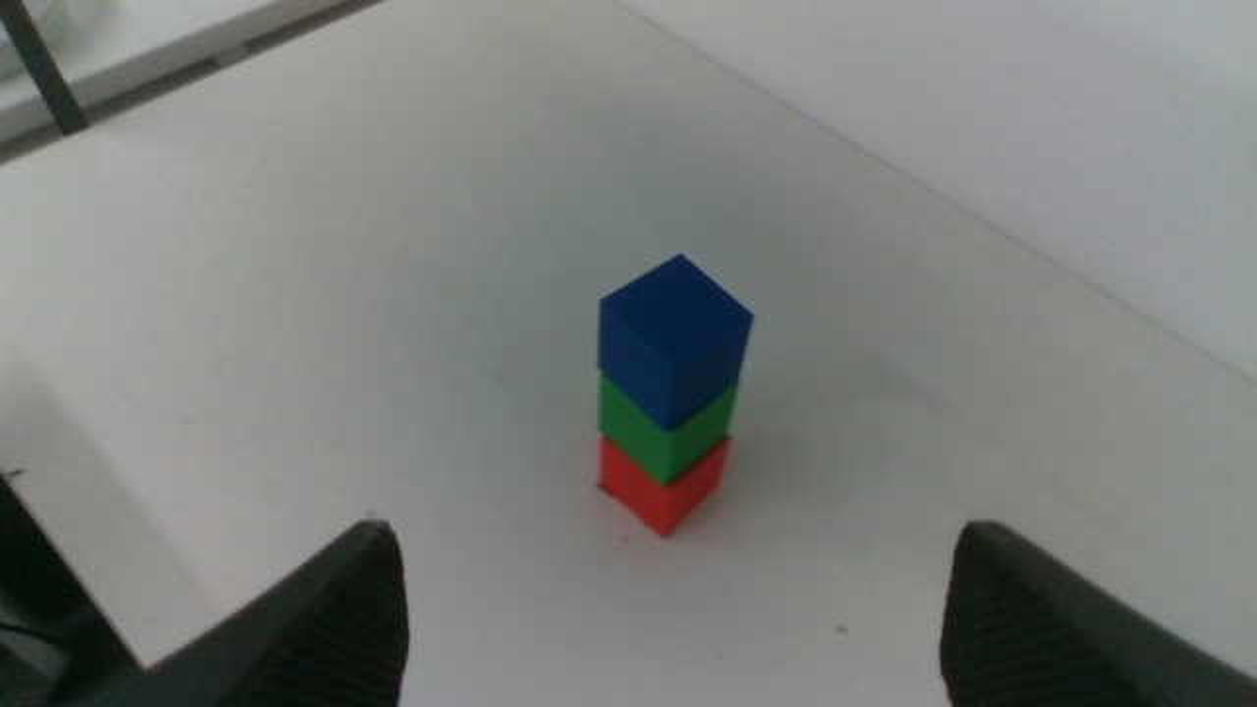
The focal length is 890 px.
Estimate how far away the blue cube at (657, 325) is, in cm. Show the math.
Actual size ≈ 7.0 cm
Endpoints: (619, 290), (726, 389)
Apparent size = √((726 - 619)² + (389 - 290)²) = 146 px
Depth = focal length · actual size / apparent size = 890 · 7.0 / 146 = 42.7 cm
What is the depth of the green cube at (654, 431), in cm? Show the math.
Actual size ≈ 6.4 cm
Endpoints: (599, 428), (722, 435)
Apparent size = √((722 - 599)² + (435 - 428)²) = 123 px
Depth = focal length · actual size / apparent size = 890 · 6.4 / 123 = 46.3 cm
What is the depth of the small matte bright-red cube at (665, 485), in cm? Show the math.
Actual size ≈ 6.4 cm
Endpoints: (602, 487), (715, 485)
Apparent size = √((715 - 602)² + (487 - 485)²) = 113 px
Depth = focal length · actual size / apparent size = 890 · 6.4 / 113 = 50.4 cm
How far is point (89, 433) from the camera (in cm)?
51.7
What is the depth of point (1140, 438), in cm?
56.9
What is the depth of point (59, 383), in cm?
53.6
